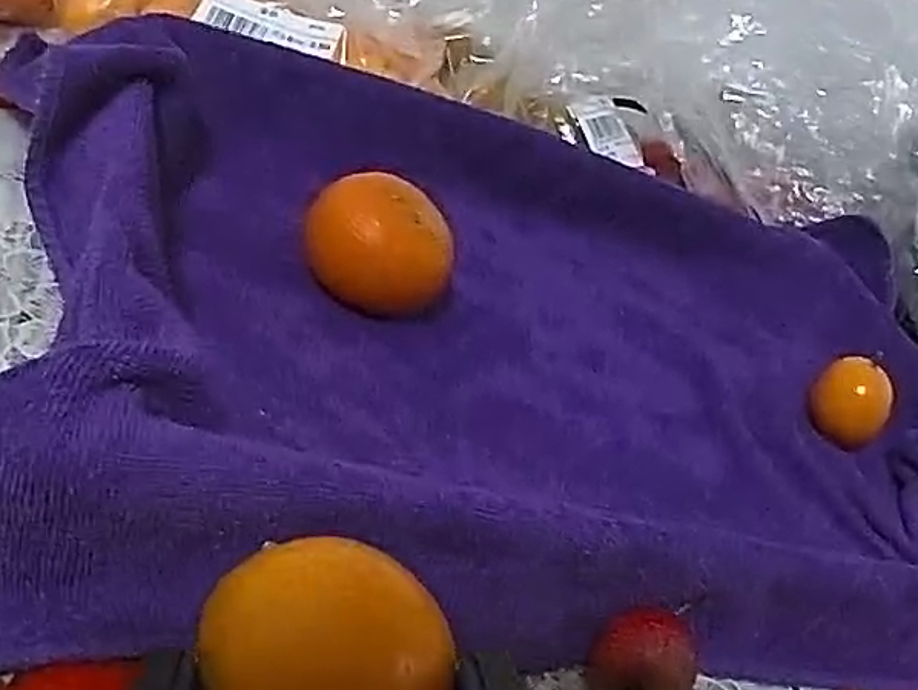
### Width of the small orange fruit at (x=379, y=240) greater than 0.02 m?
yes

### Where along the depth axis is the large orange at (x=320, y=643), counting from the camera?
0.11 m

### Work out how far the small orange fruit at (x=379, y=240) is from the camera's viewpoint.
0.25 m

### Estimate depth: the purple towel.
0.25 m

